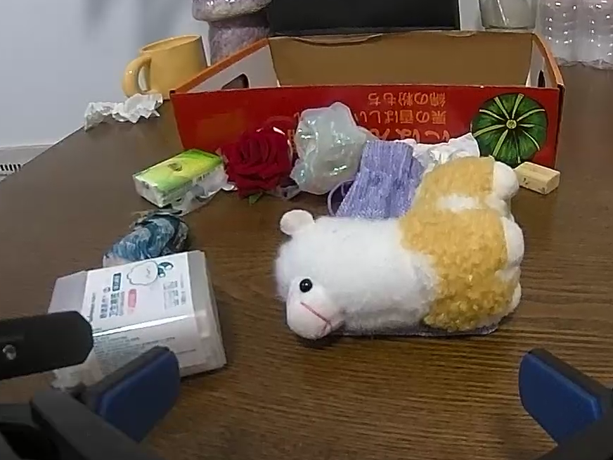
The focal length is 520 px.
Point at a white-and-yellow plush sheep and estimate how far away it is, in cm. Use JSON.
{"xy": [441, 266], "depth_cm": 22.8}
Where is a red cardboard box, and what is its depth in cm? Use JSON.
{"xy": [421, 88], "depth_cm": 38.5}
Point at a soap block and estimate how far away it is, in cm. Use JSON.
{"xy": [543, 180], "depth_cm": 36.9}
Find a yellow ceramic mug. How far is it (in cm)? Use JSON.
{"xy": [164, 65], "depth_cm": 68.6}
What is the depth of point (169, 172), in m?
0.419
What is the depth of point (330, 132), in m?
0.359
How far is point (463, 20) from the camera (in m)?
0.751
